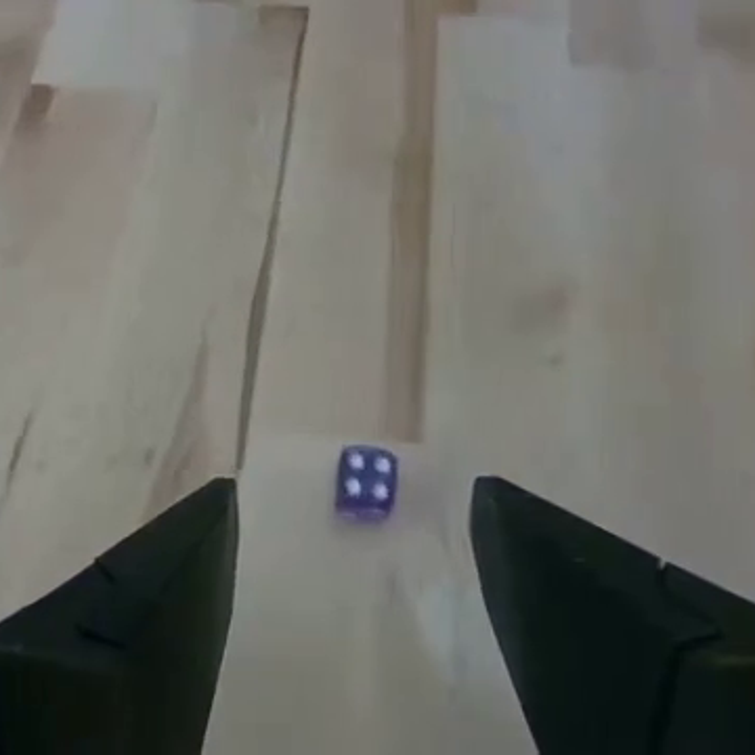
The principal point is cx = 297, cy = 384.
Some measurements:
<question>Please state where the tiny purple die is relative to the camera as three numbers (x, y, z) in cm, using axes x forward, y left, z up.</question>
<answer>(15.9, -1.6, -2.3)</answer>
